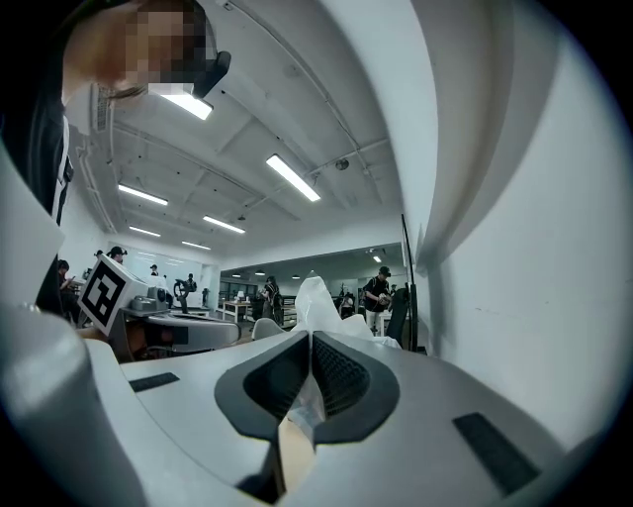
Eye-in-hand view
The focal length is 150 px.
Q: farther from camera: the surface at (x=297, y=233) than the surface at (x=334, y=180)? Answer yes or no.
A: yes
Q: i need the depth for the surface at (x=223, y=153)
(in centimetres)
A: around 212 centimetres
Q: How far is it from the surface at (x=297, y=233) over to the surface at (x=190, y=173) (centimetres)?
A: around 315 centimetres
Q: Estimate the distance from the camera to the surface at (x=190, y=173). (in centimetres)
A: around 254 centimetres
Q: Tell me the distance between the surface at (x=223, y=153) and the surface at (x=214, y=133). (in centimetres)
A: around 44 centimetres
